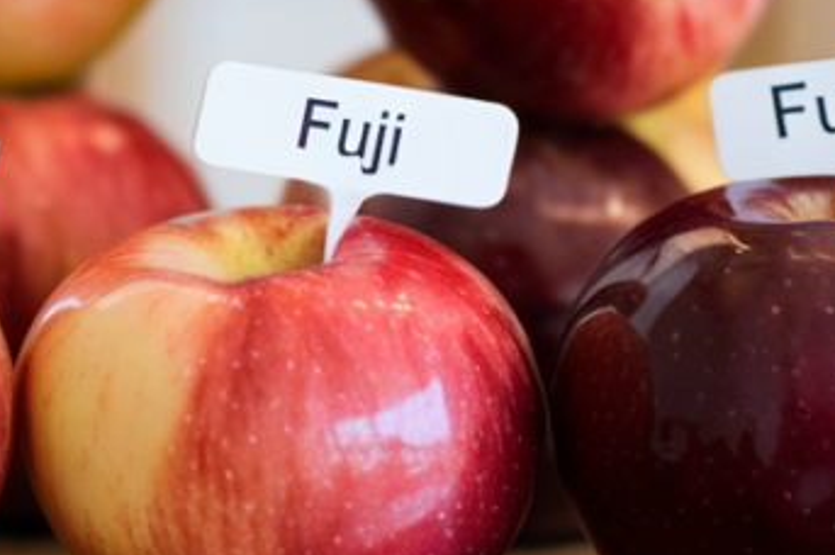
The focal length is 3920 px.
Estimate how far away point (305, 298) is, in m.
0.594
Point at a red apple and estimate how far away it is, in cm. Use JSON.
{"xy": [819, 397], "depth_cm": 58.6}
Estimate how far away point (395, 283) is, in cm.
60.1
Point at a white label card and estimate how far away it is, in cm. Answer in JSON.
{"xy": [354, 137], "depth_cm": 61.0}
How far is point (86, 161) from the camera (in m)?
0.678
